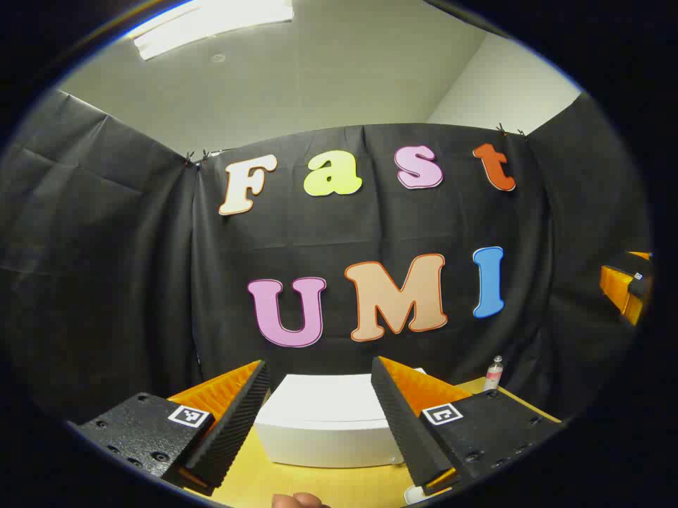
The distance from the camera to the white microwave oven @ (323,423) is 12.5 inches.
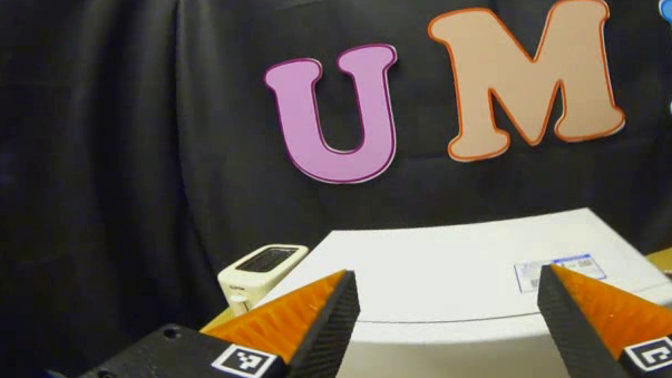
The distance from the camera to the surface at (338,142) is 27.7 inches.
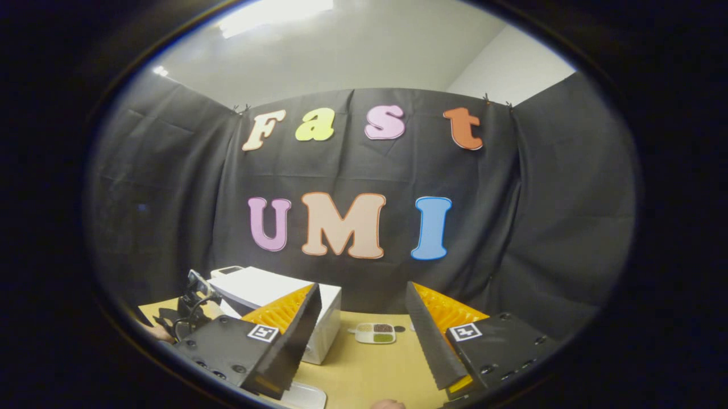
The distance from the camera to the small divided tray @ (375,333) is 21.1 inches.
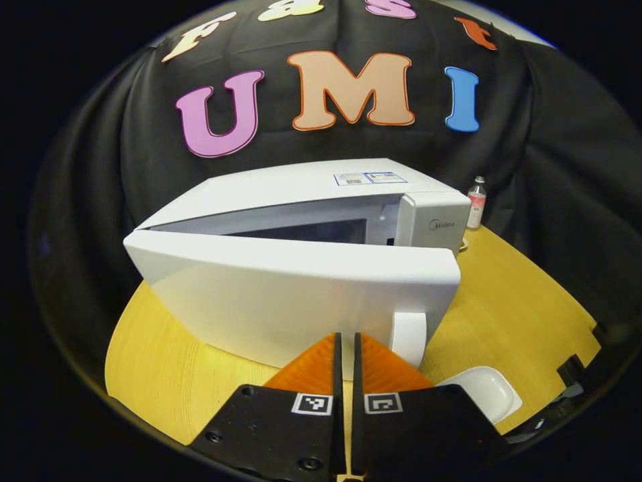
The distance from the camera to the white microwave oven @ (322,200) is 8.2 inches.
